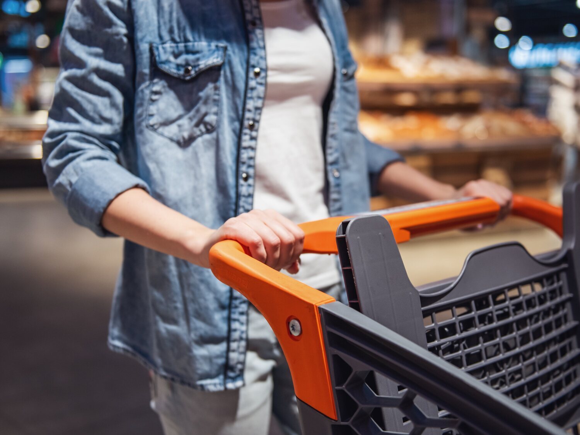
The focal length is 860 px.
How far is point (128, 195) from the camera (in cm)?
119.4
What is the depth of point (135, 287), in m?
1.381
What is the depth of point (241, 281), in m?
1.020
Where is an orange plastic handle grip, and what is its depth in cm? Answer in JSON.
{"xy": [308, 299], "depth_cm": 95.7}
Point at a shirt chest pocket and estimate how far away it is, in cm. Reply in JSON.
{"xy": [185, 90], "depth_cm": 131.4}
